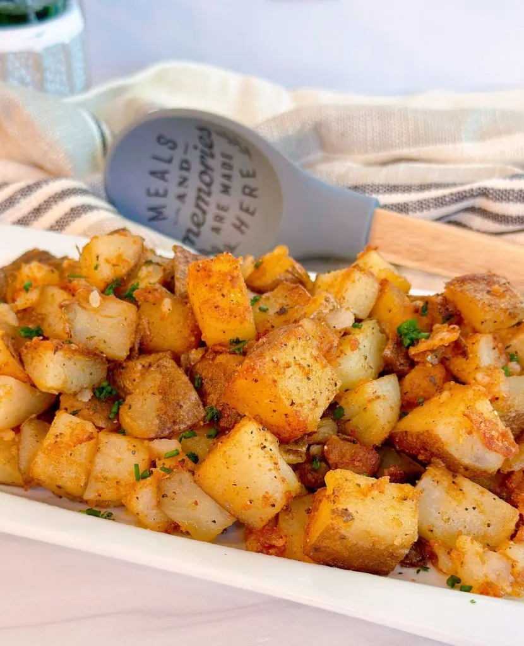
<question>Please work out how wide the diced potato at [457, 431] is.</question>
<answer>2.1 cm</answer>
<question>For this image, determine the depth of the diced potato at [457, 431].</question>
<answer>27.9 cm</answer>
